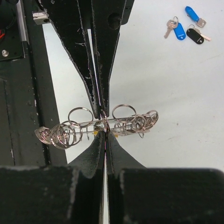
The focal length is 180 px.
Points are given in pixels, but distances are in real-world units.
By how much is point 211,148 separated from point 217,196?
41.6 cm

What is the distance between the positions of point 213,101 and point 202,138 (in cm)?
8.9

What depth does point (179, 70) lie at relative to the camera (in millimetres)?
426

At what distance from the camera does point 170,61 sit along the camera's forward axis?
16.89 inches

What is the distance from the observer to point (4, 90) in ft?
1.25

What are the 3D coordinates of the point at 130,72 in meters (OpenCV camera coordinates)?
(0.043, -0.089, 0.417)

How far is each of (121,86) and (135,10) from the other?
20.0 centimetres

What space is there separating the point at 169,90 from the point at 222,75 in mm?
136

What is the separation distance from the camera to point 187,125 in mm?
401

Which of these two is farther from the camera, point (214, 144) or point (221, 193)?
point (214, 144)

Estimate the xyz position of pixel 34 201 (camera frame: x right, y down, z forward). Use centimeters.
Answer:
(-1.3, 1.5, 3.0)

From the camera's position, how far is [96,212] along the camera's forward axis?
0.219 feet

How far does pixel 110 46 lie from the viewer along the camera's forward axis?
0.12m

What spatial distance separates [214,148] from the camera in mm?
394

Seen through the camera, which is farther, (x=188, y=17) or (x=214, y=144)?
(x=188, y=17)

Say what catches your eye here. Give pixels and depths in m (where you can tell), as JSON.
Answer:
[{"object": "keyring", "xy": [78, 126]}, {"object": "black key", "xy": [194, 36], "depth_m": 0.443}]

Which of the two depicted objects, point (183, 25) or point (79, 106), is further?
point (183, 25)

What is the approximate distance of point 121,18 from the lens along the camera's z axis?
0.11 m
